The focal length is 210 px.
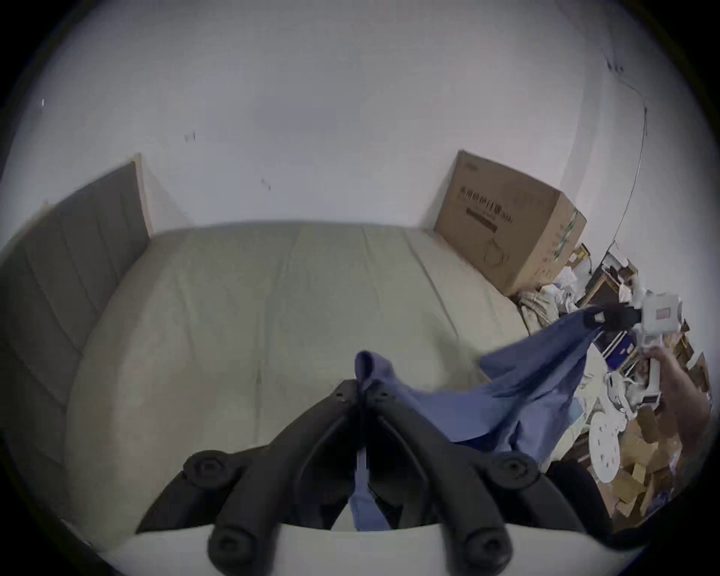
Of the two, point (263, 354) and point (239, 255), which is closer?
point (263, 354)

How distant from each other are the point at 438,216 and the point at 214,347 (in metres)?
1.21

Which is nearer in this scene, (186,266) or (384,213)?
(186,266)

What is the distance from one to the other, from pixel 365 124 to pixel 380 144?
4.52 inches

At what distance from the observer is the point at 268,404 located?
320 mm

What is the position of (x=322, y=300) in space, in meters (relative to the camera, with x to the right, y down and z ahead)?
(-0.099, 0.030, 0.552)

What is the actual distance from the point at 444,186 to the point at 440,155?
18.5cm

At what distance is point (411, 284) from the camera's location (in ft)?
2.26

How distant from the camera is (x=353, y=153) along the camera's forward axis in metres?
0.79

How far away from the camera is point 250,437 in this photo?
26.5cm

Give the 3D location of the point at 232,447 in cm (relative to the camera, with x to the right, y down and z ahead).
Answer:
(-20.7, 25.8, 24.0)

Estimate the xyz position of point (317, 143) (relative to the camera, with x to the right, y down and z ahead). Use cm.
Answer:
(-17.2, -58.6, 71.6)

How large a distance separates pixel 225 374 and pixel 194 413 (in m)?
0.10

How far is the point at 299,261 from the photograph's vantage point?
66.3 centimetres

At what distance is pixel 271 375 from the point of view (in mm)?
364

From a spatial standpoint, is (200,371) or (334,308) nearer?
(200,371)

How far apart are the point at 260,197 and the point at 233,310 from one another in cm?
56.6

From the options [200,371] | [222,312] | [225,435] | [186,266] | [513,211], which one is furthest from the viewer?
[513,211]

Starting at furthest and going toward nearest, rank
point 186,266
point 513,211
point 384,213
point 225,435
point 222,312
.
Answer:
1. point 384,213
2. point 513,211
3. point 186,266
4. point 222,312
5. point 225,435

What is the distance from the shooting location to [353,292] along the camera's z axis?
59.8 centimetres

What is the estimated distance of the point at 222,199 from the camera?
730mm

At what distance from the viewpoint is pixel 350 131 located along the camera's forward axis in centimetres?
72.0

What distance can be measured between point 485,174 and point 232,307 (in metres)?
1.12
